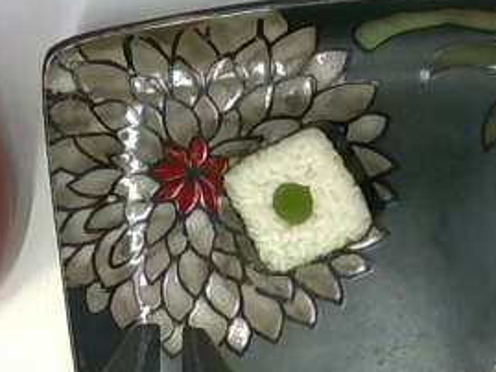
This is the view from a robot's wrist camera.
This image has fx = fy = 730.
What's the z-distance of the small white square from the camera? [cm]
23.3 centimeters.
Hey, how wide's the small white square? [cm]
3.9 centimeters.
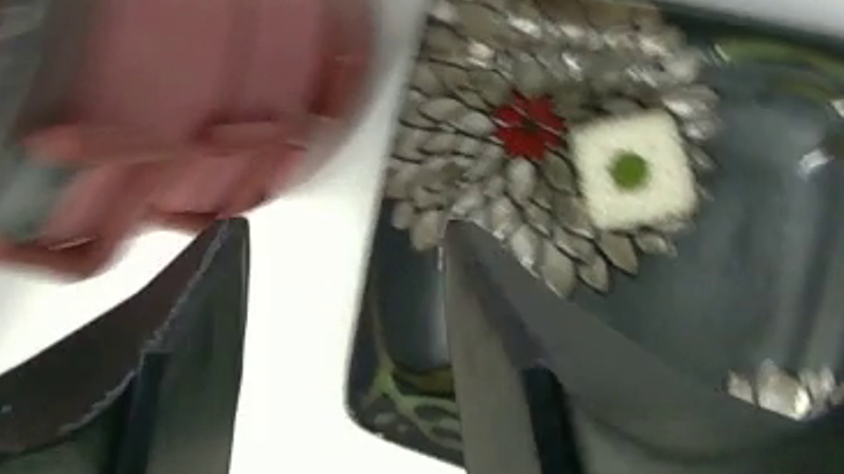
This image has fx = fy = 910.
What's the z-distance of the small white square from the camera? [cm]
33.4 centimeters.
